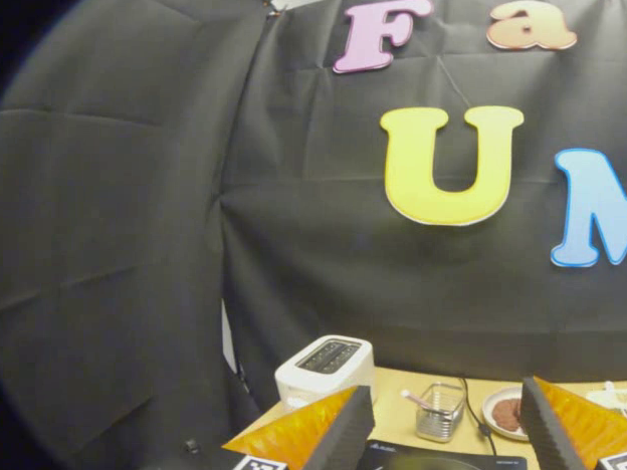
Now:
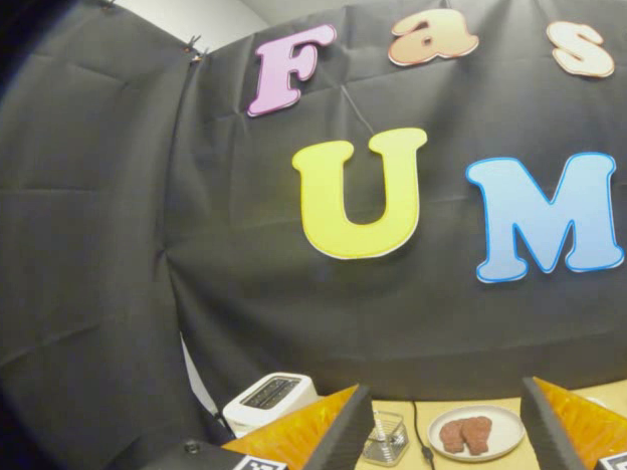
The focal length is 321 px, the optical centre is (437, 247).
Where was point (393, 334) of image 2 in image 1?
[458, 307]
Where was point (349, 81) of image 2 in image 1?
[445, 54]
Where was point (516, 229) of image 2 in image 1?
[594, 219]
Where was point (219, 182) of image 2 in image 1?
[294, 133]
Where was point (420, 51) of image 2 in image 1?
[519, 38]
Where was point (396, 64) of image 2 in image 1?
[494, 46]
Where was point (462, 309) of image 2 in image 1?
[531, 289]
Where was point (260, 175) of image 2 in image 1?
[341, 131]
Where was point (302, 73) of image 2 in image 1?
[396, 39]
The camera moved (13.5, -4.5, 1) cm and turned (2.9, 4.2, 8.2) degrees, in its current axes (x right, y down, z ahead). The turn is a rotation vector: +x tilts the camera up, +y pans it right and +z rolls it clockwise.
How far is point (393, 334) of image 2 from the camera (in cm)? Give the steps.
Same point in image 1: (458, 307)
Lens distortion: too large to triangulate
Estimated depth ≈ 78.1 cm
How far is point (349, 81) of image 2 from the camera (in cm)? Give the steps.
Same point in image 1: (445, 54)
Lens distortion: too large to triangulate
Estimated depth ≈ 77.4 cm
